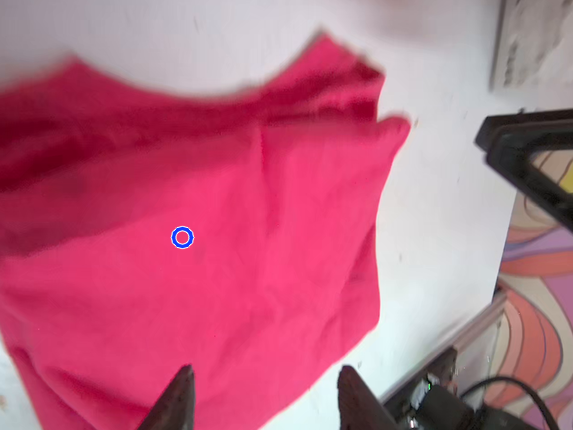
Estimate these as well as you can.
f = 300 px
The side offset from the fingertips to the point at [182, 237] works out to 1.6 inches to the left.
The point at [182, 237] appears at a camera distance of 6.1 inches.
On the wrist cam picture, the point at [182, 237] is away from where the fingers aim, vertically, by 0.3 inches up.
